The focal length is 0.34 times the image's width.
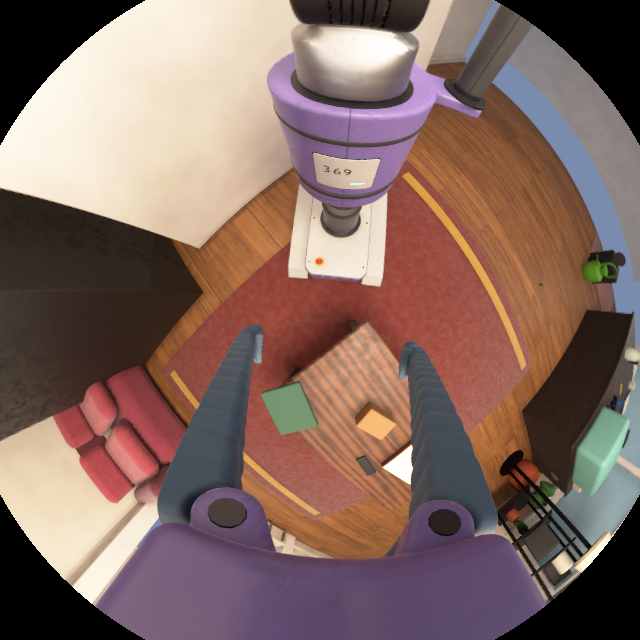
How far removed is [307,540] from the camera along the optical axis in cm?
151.6

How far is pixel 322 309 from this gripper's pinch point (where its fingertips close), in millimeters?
975

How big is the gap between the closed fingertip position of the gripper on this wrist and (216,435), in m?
0.238

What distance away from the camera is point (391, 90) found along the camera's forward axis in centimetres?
16.8

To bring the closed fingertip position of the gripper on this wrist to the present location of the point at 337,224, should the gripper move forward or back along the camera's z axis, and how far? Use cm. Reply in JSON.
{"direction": "forward", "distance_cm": 55.9}

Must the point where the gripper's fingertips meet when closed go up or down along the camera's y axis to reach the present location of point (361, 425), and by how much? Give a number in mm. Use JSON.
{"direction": "down", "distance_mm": 374}

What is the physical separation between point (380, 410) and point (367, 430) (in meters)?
0.098

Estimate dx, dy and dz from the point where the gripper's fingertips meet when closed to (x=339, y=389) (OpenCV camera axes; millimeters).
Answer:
(62, 241, 560)

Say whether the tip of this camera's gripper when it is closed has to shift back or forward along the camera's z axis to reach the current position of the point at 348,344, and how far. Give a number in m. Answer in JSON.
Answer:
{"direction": "forward", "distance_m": 0.541}

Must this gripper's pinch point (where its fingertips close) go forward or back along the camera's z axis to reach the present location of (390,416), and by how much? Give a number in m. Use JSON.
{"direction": "forward", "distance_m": 0.523}

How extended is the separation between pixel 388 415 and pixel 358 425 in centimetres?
13.7

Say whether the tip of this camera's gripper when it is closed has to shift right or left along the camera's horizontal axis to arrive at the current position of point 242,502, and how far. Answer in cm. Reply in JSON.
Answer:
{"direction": "left", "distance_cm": 3.6}

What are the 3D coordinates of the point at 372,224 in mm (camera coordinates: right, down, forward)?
(282, -513, 1081)

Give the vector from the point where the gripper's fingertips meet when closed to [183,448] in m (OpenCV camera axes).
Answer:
(-0.063, 0.002, -0.244)

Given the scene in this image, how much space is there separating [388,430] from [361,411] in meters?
0.140

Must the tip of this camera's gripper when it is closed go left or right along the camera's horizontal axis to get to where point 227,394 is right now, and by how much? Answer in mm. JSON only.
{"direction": "left", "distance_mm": 65}

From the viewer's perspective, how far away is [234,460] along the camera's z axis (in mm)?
61

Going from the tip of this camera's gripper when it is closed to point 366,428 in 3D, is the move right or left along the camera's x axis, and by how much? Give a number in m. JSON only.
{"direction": "right", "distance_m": 0.168}

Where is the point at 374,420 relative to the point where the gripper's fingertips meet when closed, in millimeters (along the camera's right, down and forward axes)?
(197, 353, 482)

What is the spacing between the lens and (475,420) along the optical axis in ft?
4.187
